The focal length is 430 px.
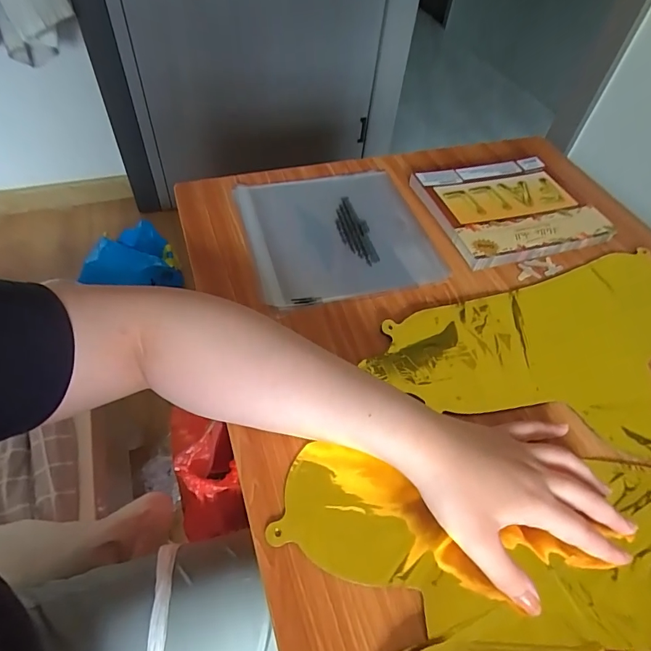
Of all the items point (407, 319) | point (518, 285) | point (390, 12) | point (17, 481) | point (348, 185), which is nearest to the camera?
point (407, 319)

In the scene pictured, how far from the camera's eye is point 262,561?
292 mm

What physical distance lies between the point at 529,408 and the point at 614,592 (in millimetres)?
137

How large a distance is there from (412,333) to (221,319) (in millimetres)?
176

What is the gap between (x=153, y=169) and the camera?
4.930 feet

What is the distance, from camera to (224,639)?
45.2 centimetres

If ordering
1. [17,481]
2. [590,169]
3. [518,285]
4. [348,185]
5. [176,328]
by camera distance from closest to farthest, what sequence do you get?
[176,328]
[518,285]
[348,185]
[17,481]
[590,169]

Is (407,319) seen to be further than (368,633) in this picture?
Yes

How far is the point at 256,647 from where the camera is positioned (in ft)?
1.492

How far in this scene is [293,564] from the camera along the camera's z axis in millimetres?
290

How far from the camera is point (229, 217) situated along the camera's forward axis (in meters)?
0.508

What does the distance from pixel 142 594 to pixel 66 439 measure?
0.304m

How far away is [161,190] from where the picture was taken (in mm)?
1554

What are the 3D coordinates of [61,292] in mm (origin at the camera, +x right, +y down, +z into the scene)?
(-192, -24, 316)

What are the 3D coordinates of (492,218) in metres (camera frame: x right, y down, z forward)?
(0.192, -0.123, 0.500)

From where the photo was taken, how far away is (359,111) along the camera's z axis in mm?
1501

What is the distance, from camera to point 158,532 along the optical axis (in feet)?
1.972

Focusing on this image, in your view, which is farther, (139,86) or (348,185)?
(139,86)

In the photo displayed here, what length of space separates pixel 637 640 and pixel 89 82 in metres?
1.643

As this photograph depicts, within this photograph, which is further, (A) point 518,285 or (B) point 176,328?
(A) point 518,285

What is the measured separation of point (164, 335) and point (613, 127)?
0.833 meters

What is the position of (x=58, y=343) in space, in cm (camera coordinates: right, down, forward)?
(-17.9, 1.2, 29.1)

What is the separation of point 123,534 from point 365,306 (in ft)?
1.406
